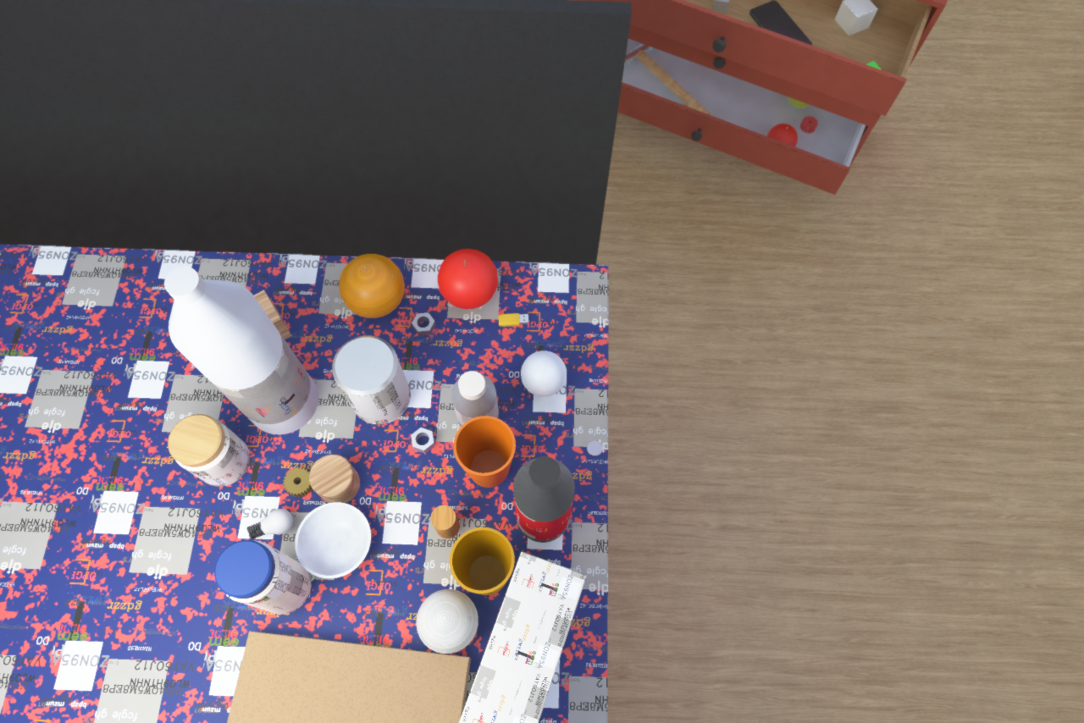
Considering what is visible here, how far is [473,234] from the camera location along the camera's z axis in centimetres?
145.5

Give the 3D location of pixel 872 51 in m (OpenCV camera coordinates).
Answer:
(0.698, -0.655, 1.675)

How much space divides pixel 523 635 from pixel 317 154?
0.870m

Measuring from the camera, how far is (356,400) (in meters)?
0.906

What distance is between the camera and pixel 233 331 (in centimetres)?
75.7

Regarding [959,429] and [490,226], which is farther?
[959,429]

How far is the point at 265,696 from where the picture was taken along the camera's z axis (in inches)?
33.01

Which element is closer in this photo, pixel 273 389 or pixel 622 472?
pixel 273 389

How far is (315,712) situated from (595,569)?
337mm

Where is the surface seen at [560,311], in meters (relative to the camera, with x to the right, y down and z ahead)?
(0.024, -0.065, 1.046)

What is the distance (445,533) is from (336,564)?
0.436 feet

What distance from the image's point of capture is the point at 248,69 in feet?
3.561

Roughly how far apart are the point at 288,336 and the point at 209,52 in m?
0.398

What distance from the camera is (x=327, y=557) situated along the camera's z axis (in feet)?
3.006

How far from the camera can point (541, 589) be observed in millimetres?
695

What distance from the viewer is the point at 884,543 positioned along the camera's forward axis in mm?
1726

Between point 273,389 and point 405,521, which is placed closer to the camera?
point 273,389
